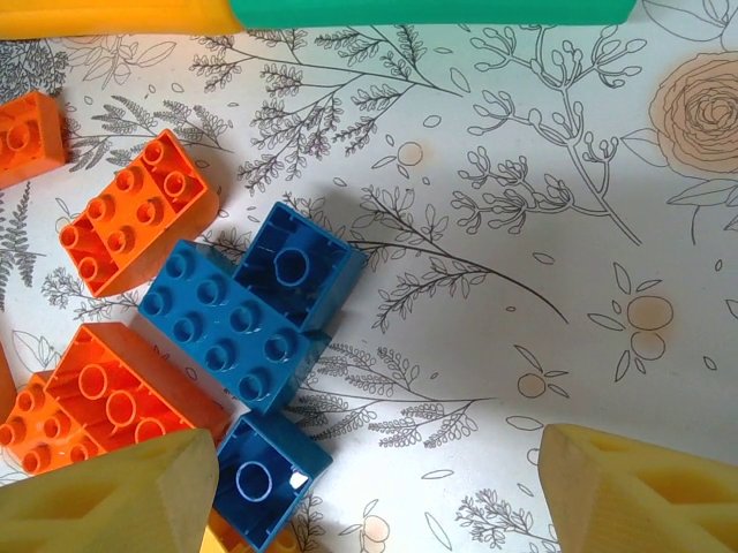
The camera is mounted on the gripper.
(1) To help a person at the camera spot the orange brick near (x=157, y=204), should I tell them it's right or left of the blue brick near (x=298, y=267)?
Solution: left
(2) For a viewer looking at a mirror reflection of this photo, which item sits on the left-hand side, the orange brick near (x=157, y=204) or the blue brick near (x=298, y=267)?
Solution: the blue brick
